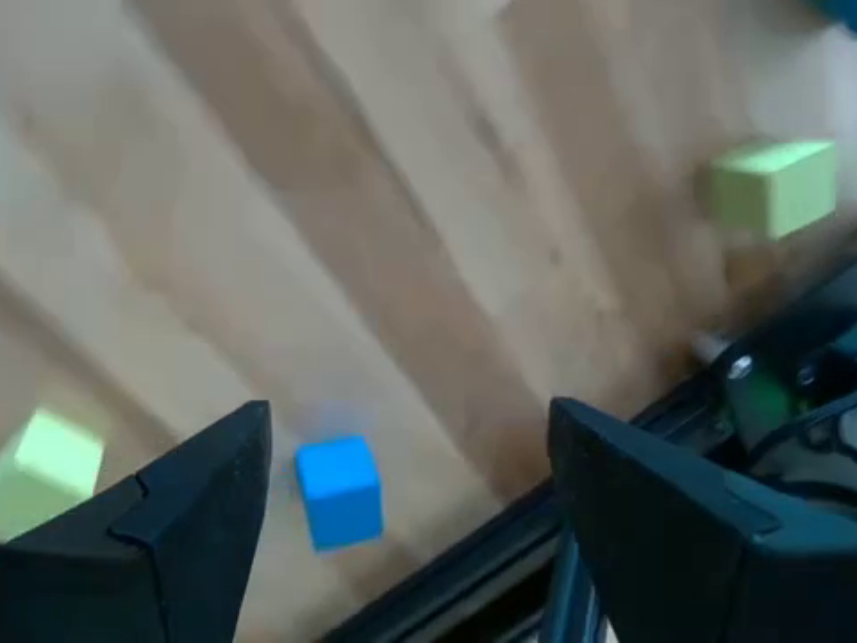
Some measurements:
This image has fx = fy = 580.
[request] Someone wants to drag the yellow-green block at pixel (772,177) to the small blue block at pixel (340,481). Do they drag it right or left in the picture?
[reply] left
[request] Does the small blue block at pixel (340,481) need to move down or up in the image so that it reaches the yellow-green block at pixel (772,177)?
[reply] up
